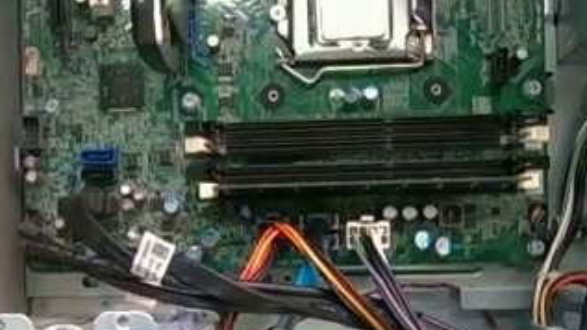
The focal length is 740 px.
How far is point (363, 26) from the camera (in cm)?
33.4
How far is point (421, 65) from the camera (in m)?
0.334
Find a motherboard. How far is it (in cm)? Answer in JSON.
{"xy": [282, 17], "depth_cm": 33.9}
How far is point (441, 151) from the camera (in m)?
0.333
